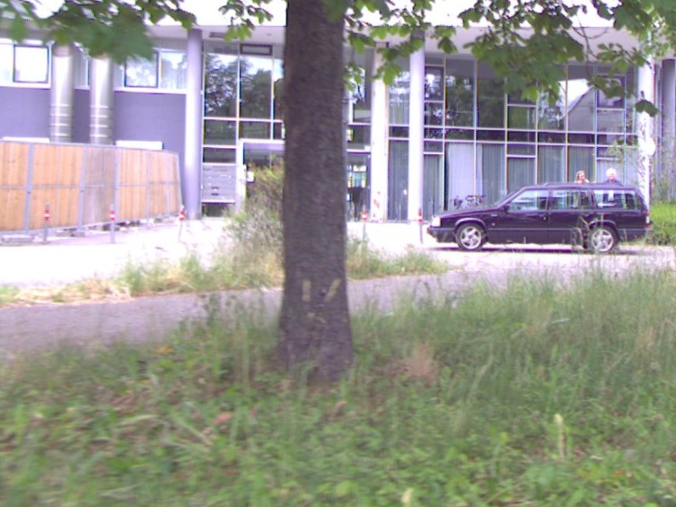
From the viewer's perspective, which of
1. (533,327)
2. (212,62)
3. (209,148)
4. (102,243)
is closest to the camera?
(533,327)

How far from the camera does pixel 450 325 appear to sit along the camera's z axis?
687cm

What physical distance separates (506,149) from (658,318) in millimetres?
27930

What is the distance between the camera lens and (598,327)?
6574 millimetres

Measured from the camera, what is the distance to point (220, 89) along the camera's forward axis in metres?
42.4

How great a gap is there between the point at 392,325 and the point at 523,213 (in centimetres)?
1236

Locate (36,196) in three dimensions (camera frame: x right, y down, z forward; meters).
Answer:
(-6.81, -1.28, 20.62)

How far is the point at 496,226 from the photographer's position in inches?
733

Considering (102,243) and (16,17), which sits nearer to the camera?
(16,17)

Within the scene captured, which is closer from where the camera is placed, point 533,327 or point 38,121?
point 533,327

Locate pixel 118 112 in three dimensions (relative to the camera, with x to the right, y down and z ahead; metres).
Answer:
(-7.73, -4.82, 31.79)

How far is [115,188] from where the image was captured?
79.1 ft

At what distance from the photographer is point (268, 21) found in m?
29.4

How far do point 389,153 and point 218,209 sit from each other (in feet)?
44.2

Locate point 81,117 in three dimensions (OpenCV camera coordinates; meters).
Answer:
(-8.96, -4.65, 31.66)

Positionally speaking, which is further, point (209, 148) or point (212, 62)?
point (209, 148)

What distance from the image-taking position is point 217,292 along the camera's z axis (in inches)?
228

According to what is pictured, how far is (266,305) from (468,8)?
311 centimetres

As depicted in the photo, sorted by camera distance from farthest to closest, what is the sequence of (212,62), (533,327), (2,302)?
(212,62), (2,302), (533,327)

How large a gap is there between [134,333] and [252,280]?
298cm

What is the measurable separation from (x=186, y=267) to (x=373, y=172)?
22405 mm

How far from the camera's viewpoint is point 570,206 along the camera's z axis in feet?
65.1

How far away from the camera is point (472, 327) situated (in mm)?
6972
